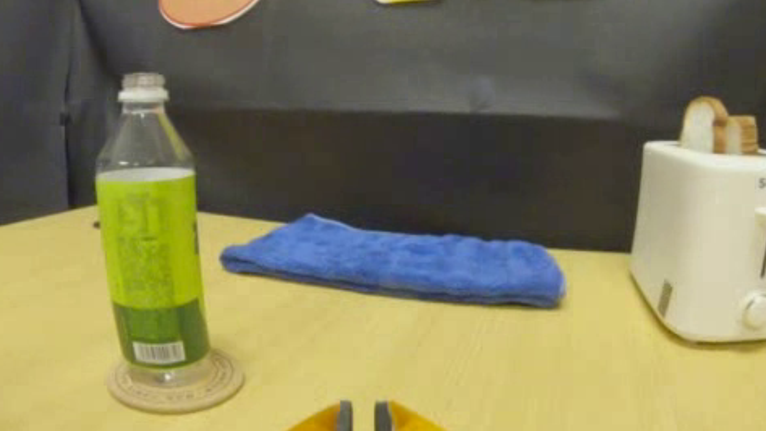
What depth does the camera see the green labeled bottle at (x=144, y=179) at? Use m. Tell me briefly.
Around 0.255 metres.
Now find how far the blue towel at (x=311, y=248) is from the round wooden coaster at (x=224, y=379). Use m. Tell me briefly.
Close to 0.260 metres.
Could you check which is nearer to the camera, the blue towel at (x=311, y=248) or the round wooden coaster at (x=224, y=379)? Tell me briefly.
The round wooden coaster, I think.
